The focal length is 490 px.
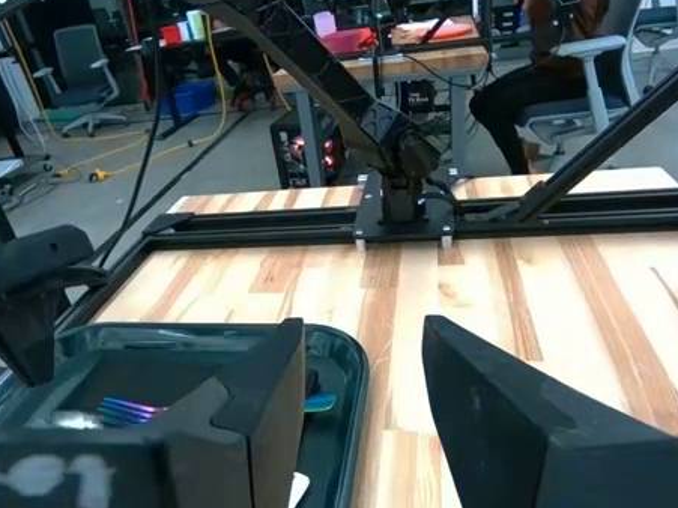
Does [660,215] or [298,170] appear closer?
[660,215]

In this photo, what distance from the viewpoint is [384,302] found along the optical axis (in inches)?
20.59

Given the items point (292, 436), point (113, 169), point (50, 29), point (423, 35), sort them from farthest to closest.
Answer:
point (50, 29) > point (113, 169) > point (423, 35) > point (292, 436)

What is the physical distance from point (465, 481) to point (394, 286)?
46.2 cm

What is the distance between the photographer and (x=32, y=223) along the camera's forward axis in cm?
304.9

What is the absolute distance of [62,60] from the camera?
15.556 feet

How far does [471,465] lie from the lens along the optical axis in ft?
0.266

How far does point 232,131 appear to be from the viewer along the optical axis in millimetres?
4002

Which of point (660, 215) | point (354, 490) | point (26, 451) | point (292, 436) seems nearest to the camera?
point (26, 451)

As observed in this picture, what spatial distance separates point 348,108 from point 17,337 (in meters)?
0.360

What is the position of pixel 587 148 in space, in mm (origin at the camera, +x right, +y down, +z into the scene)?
(272, -116, 541)

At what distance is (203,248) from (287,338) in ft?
2.011

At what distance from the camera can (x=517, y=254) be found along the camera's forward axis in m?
0.564

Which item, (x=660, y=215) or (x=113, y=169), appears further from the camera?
(x=113, y=169)

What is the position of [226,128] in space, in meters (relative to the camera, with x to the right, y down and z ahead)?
(-0.958, -1.062, 4.092)

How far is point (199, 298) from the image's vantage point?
0.573 m

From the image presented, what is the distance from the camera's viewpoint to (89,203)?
10.499 ft

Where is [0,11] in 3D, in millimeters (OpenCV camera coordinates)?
(-229, -164, 318)

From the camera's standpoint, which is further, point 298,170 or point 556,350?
point 298,170

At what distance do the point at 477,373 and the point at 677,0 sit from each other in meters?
4.484

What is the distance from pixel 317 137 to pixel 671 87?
1621 mm

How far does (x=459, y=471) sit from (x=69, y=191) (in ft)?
12.949

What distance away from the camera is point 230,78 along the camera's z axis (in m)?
4.497
